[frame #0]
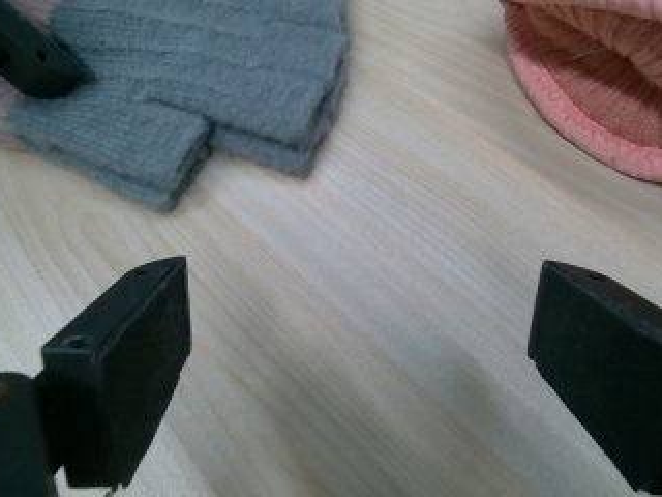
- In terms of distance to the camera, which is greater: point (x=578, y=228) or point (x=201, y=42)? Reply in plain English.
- Comparing how far point (x=578, y=228) and point (x=201, y=42) are from the camera, the farther is point (x=201, y=42).
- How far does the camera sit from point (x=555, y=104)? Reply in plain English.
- The depth at point (x=555, y=104) is 155 millimeters.
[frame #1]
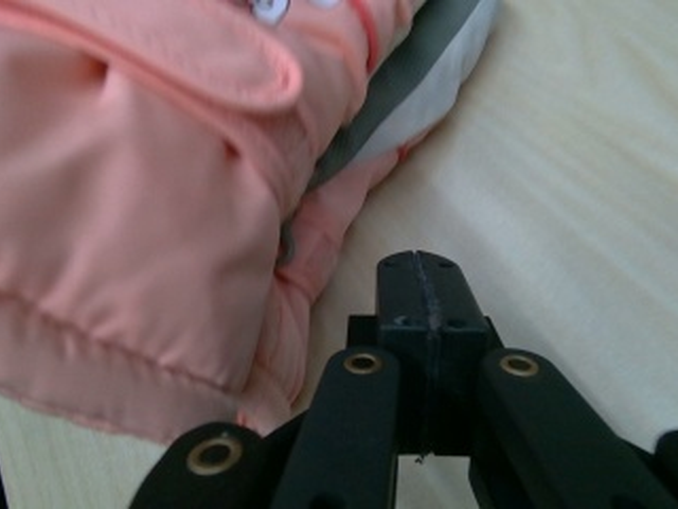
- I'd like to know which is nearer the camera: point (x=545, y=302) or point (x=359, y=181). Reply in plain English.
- From the camera's viewpoint, the closer of point (x=545, y=302) and point (x=359, y=181) is point (x=545, y=302).
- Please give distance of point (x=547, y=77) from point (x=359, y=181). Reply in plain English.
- The 3D distance between point (x=547, y=77) and point (x=359, y=181) comes to 82 millimeters.
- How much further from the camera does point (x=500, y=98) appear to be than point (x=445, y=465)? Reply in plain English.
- The depth gap between point (x=445, y=465) and the farther point (x=500, y=98) is 57 millimeters.
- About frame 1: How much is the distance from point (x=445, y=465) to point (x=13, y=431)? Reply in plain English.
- The straight-line distance between point (x=445, y=465) and point (x=13, y=431) is 138 millimeters.
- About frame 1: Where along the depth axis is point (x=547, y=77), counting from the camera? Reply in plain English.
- The estimated depth of point (x=547, y=77) from the camera is 165 millimeters.
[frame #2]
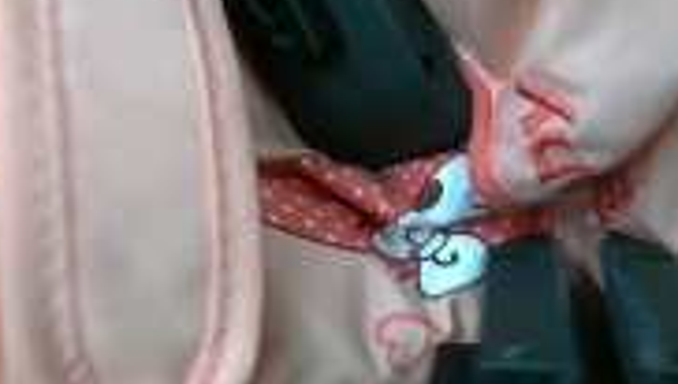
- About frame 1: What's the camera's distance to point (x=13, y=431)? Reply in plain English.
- From where the picture was taken, point (x=13, y=431) is about 154 millimeters away.
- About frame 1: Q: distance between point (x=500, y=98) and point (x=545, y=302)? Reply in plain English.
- The straight-line distance between point (x=500, y=98) and point (x=545, y=302) is 79 millimeters.
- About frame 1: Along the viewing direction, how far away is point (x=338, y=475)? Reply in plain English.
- The estimated depth of point (x=338, y=475) from the camera is 50 millimeters.
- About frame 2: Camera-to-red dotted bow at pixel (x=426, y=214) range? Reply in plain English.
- Along the camera's viewing axis, the red dotted bow at pixel (x=426, y=214) is 93 millimeters out.
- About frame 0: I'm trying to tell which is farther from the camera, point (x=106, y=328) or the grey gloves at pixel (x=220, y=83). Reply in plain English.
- Measured from the camera, the farther of point (x=106, y=328) and the grey gloves at pixel (x=220, y=83) is the grey gloves at pixel (x=220, y=83).
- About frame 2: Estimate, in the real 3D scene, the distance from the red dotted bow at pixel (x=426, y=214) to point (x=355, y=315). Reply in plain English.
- The Euclidean distance from the red dotted bow at pixel (x=426, y=214) to point (x=355, y=315) measures 14 millimeters.
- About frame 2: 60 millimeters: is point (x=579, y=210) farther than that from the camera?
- Yes.
